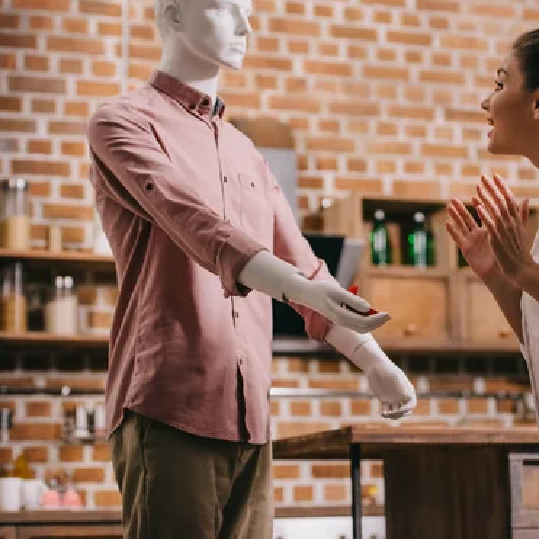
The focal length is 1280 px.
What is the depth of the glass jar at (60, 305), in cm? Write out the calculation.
Opposite edges: (60, 275), (60, 335)
Actual span ~ 22.1 cm
Span in the image = 335 - 275 = 60 px
Distance from the camera = focal length * actual span / span in the image = 1280 * 22.1 / 60 = 471.5 cm
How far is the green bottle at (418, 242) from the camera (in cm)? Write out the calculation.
Opposite edges: (419, 211), (421, 267)
Actual span ~ 23.1 cm
Span in the image = sqrt((421 - 419)**2 + (267 - 211)**2) = 56 px
Distance from the camera = focal length * actual span / span in the image = 1280 * 23.1 / 56 = 528.0 cm
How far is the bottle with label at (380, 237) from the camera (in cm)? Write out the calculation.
Opposite edges: (377, 209), (382, 265)
Actual span ~ 23.1 cm
Span in the image = sqrt((382 - 377)**2 + (265 - 209)**2) = 56 px
Distance from the camera = focal length * actual span / span in the image = 1280 * 23.1 / 56 = 528.0 cm
